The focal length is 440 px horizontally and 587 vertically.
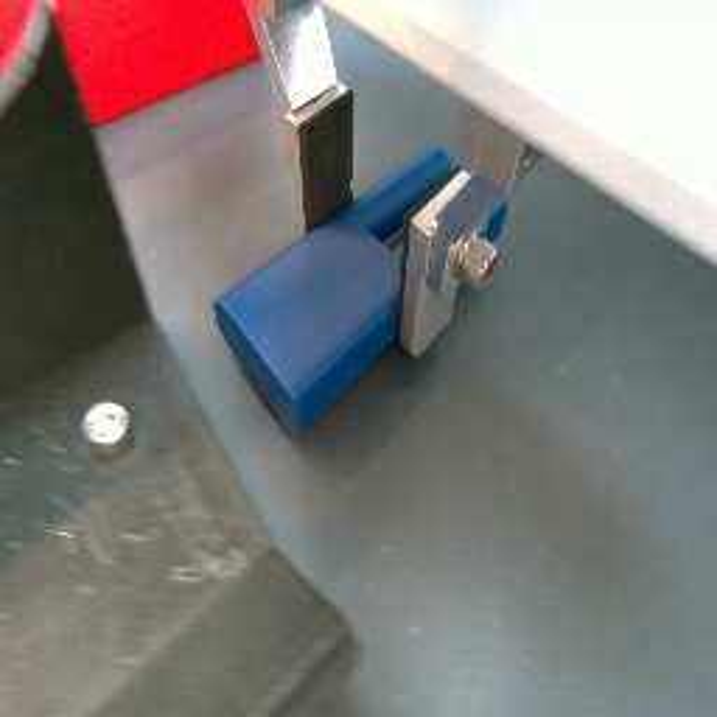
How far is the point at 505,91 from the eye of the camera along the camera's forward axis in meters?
0.068

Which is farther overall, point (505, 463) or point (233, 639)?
point (505, 463)

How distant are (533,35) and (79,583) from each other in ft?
0.397

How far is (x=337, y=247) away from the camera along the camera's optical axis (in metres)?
0.137

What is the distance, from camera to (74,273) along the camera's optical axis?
114mm

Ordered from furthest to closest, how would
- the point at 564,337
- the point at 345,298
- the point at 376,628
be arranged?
the point at 564,337 > the point at 345,298 > the point at 376,628

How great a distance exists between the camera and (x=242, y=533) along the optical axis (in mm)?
107

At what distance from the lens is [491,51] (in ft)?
0.221

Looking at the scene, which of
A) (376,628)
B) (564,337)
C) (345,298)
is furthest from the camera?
(564,337)

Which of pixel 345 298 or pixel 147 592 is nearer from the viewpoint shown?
pixel 147 592

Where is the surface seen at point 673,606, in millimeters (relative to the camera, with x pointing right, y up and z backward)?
(85, -49, -113)

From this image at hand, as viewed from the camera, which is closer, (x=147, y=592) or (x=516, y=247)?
(x=147, y=592)

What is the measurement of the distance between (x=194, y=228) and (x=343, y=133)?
0.225 feet

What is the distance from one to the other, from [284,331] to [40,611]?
0.241 ft

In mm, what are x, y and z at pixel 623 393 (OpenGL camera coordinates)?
(91, -9, -145)

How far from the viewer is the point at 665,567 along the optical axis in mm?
118

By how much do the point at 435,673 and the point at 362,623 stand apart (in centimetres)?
1.9

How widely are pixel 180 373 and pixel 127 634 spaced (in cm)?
5.4

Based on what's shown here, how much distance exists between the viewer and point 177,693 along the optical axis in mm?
80

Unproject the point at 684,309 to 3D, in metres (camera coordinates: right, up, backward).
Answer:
(0.128, 0.014, -0.166)

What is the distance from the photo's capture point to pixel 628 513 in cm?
12.4

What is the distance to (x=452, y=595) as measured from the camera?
11.1 centimetres

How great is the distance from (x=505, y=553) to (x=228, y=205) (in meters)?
0.138
